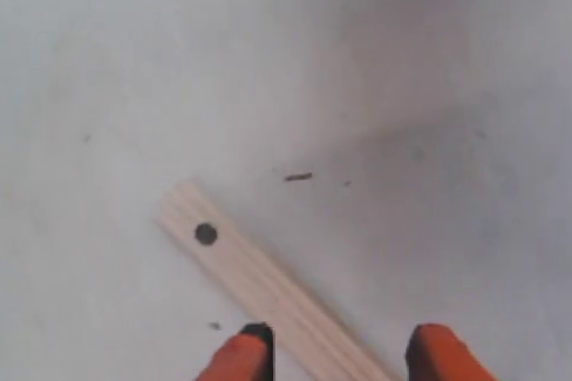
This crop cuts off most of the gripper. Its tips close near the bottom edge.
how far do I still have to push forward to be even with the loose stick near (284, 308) 2.4 in from the fingertips.
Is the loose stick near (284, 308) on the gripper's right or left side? Easy: left.
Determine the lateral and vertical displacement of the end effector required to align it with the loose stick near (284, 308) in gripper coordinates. The gripper should go 0.8 in left and 0.8 in down.
